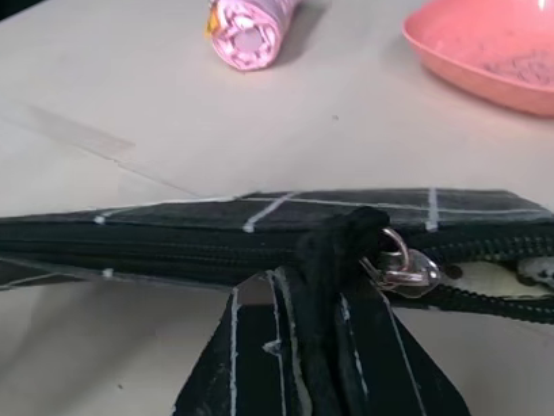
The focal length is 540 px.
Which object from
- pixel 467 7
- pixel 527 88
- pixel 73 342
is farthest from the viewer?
pixel 467 7

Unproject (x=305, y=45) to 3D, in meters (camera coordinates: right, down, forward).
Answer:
(0.022, -0.127, 0.423)

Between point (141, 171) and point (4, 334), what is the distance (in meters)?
0.128

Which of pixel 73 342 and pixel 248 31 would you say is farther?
pixel 248 31

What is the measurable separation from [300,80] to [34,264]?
0.283 meters

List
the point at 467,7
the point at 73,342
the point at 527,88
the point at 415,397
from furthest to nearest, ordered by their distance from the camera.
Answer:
1. the point at 467,7
2. the point at 527,88
3. the point at 73,342
4. the point at 415,397

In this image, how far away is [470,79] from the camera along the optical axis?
31.8 centimetres

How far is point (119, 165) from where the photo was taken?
329 millimetres

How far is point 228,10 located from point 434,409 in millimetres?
359

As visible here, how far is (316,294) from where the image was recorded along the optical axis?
0.253 ft

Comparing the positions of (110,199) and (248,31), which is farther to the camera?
(248,31)

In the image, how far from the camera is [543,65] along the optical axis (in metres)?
0.343

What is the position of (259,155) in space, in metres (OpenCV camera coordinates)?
(-0.011, -0.031, 0.320)

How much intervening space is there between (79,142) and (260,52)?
146mm

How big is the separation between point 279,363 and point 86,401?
0.544 ft

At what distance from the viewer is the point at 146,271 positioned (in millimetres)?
120

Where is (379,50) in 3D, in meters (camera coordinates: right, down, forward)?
(0.075, -0.115, 0.401)

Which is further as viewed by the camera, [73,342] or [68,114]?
[68,114]

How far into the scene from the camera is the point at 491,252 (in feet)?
0.309

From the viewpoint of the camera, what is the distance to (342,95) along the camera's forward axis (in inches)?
14.17

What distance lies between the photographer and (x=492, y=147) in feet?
0.982

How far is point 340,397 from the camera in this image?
0.206 feet
